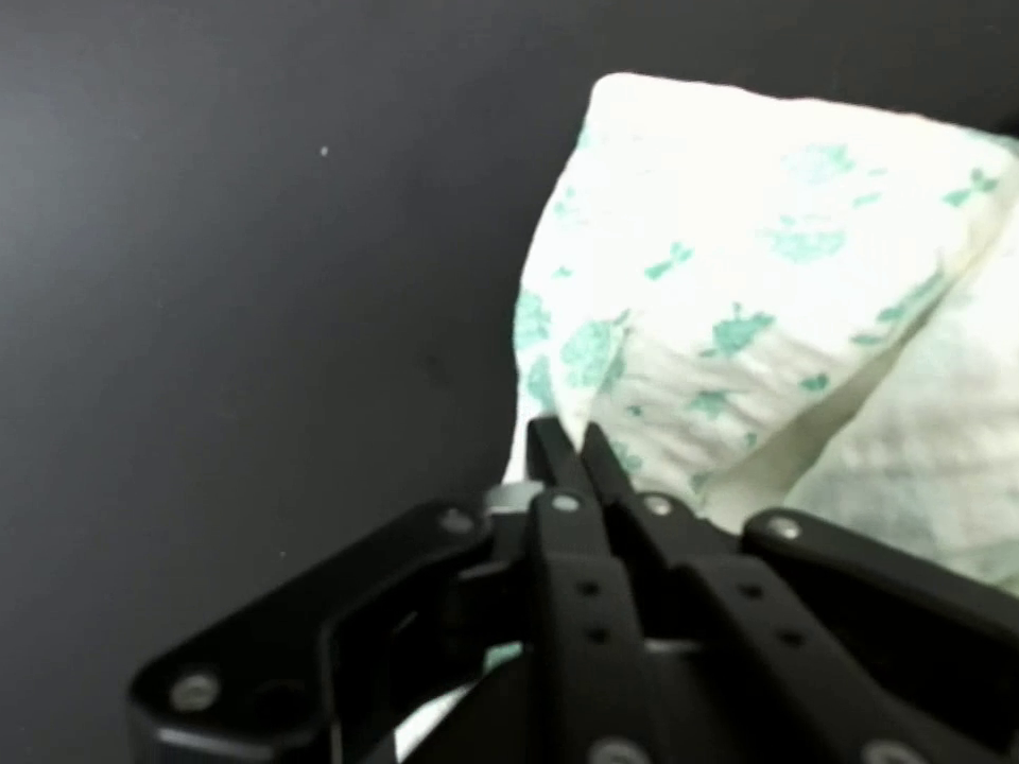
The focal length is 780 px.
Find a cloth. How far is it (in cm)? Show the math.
Position in the image: (753, 244)
Edges: (549, 201), (900, 345)
Apparent size = √((900 - 549)² + (345 - 201)²) = 379 px
Physical size ≈ 7.4 cm
Distance = focal length · physical size / apparent size = 780 · 7.4 / 379 = 15.2 cm
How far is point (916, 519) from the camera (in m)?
0.154
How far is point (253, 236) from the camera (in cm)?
16.8
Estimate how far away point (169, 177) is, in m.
0.165
